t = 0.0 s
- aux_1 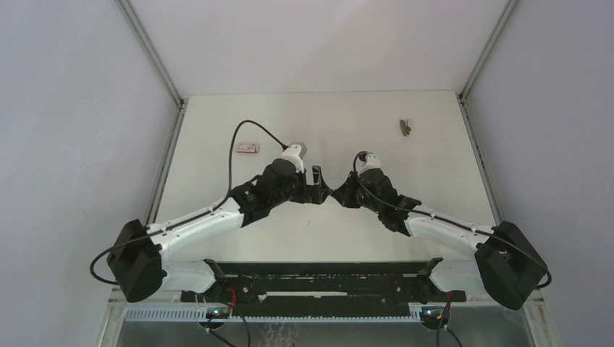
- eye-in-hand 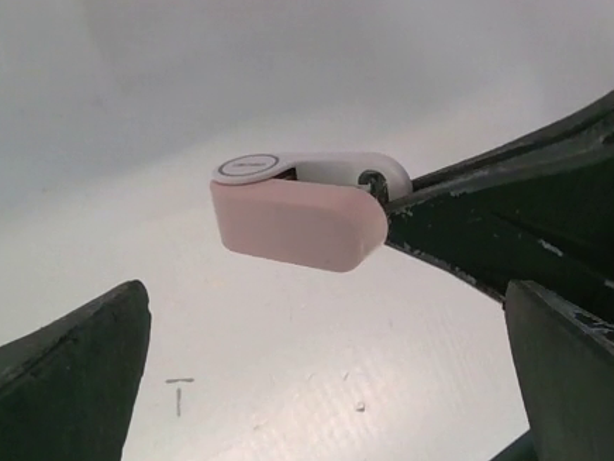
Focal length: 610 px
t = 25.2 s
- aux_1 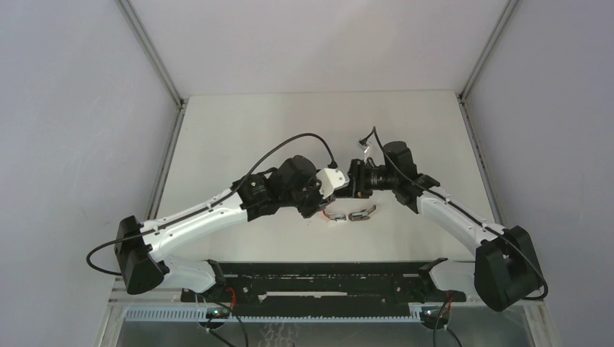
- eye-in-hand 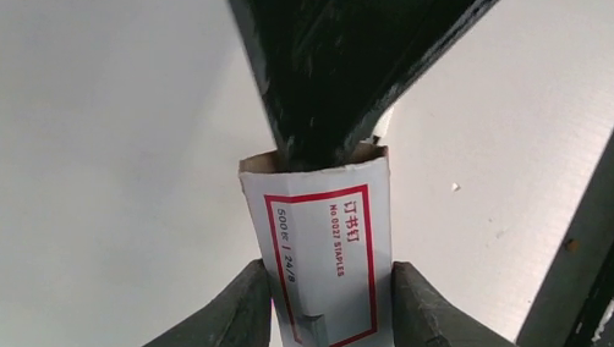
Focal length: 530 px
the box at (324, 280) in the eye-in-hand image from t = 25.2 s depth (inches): 5.0
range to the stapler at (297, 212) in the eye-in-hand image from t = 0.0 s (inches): 7.2
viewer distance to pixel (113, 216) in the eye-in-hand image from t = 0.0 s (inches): 10.8
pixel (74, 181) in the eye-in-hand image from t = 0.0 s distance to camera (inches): 10.6
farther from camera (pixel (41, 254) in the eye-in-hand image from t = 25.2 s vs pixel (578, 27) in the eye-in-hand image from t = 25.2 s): pixel (41, 254) in the eye-in-hand image from t = 25.2 s
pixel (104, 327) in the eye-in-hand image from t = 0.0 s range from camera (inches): 4.8
